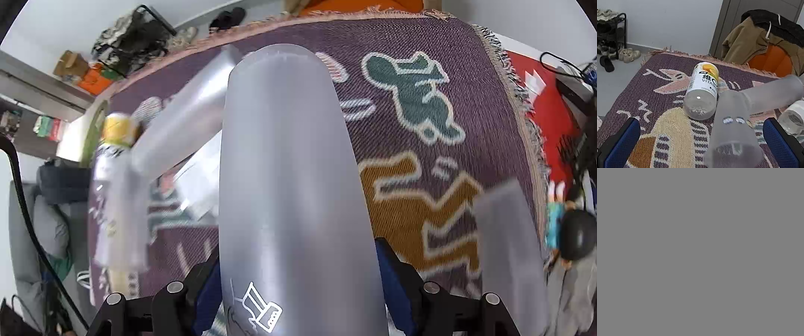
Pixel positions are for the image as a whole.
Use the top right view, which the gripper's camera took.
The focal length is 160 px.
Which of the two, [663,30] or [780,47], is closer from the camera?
[780,47]

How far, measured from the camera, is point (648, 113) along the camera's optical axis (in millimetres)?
287

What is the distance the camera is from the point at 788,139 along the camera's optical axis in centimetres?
8.1

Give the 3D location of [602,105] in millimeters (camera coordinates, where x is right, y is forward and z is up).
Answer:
(-805, 1096, -190)

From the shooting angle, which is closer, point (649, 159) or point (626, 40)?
point (649, 159)

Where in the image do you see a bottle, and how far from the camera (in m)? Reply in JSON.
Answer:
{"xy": [702, 93], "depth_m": 0.282}

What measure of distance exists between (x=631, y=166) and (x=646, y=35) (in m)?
1.709

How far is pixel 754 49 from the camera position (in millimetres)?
976

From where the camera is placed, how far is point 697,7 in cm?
146.6

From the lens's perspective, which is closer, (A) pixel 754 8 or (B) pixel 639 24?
(A) pixel 754 8

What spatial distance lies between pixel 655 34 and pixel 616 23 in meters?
0.477

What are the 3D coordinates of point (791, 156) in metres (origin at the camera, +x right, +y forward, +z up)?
(0.050, 0.069, -0.041)

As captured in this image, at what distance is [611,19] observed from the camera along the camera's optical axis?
1.345m

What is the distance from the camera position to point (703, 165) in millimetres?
230

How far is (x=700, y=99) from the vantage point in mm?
279

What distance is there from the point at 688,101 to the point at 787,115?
8.30 inches

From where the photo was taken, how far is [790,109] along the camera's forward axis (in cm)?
29.6

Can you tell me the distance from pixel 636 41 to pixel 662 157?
1.776 metres

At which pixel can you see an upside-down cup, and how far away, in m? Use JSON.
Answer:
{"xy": [732, 141], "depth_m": 0.186}
